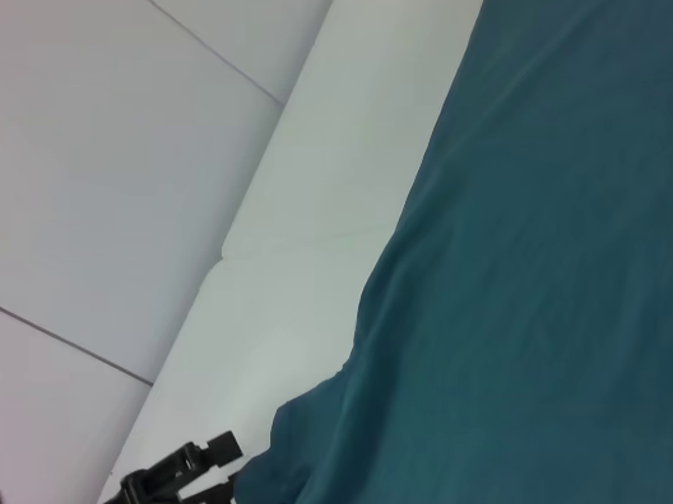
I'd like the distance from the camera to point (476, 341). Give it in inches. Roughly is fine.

19 inches

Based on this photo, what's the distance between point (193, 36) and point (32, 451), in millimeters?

492 millimeters

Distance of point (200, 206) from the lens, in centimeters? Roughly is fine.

90 centimeters

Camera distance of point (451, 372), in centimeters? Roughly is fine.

48 centimeters

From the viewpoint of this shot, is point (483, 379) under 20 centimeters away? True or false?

false

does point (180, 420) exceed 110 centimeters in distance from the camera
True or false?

false

